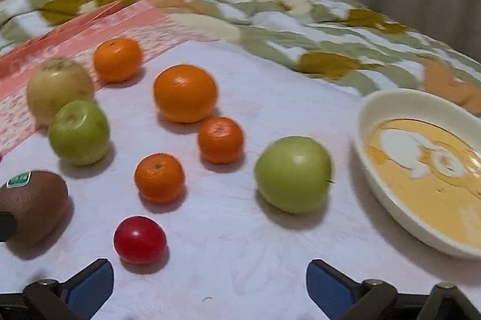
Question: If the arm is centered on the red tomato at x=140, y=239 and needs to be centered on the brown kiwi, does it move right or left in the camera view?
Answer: left

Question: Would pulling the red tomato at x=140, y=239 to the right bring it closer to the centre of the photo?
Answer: yes

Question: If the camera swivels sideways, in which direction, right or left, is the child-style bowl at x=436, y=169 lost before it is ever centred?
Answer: left

